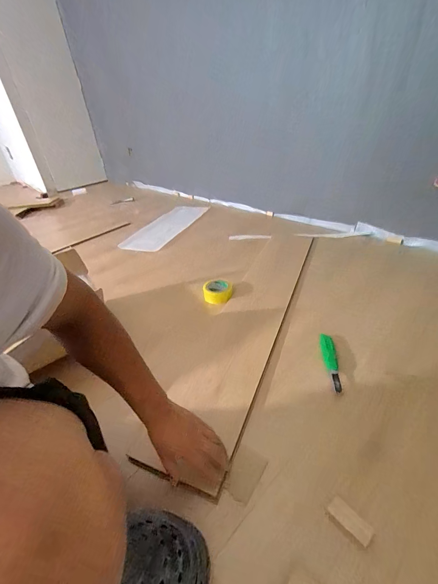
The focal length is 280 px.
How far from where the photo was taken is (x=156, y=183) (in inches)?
86.69

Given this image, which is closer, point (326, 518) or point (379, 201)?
point (326, 518)

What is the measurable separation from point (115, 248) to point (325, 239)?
1.219m

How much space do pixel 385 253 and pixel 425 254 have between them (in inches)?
5.55

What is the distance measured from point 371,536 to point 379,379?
0.331 m

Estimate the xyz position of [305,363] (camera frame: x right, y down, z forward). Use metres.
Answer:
(0.232, 0.191, 0.744)

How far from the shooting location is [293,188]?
5.366 ft

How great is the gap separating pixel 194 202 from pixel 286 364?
1709 mm

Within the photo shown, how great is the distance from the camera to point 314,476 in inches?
20.25

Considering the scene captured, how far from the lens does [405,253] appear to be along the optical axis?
1170 millimetres

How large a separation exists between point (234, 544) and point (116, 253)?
1588 mm

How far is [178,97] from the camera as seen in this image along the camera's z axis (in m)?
1.217

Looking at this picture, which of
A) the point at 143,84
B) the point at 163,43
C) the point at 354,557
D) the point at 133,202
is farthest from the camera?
the point at 133,202

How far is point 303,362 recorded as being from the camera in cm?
74.9

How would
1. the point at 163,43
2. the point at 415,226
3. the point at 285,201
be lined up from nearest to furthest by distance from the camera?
the point at 163,43
the point at 415,226
the point at 285,201

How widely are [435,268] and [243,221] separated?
1.082 meters

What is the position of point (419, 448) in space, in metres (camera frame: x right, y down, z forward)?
(0.390, 0.304, 0.543)

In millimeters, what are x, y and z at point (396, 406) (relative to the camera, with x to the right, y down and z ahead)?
(393, 254, 616)

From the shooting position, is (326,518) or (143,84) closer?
(326,518)

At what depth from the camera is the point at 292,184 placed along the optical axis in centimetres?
162.3

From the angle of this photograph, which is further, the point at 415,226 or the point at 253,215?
the point at 253,215

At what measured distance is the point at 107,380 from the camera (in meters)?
0.456

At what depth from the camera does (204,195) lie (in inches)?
81.03
